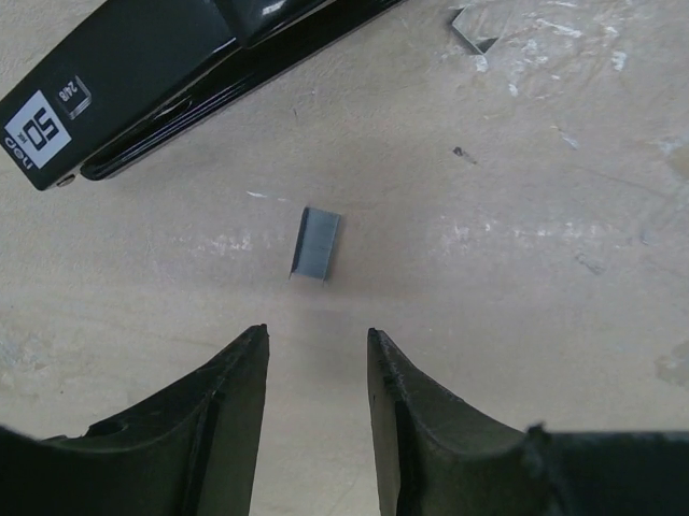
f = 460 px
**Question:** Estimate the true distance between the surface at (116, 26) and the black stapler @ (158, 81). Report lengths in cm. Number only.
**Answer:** 1.4

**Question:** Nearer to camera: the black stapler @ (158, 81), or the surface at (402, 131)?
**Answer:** black stapler @ (158, 81)

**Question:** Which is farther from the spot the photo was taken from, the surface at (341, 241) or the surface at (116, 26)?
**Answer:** surface at (341, 241)

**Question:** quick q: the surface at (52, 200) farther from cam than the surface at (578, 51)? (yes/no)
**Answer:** Yes.

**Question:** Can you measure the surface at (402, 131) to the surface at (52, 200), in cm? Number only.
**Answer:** 12.9

